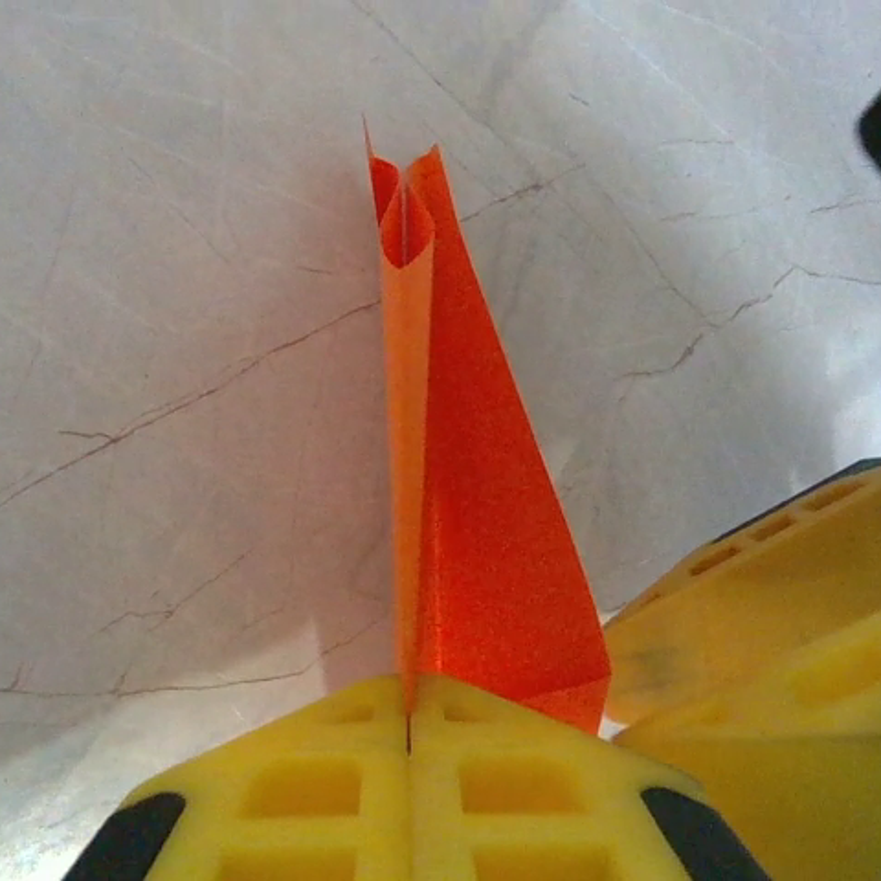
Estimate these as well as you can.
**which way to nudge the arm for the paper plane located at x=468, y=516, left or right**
right

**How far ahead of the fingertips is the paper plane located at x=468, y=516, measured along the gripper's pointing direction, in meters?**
0.035 meters

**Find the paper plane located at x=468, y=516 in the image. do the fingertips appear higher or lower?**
lower

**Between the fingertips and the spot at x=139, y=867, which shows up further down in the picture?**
the spot at x=139, y=867

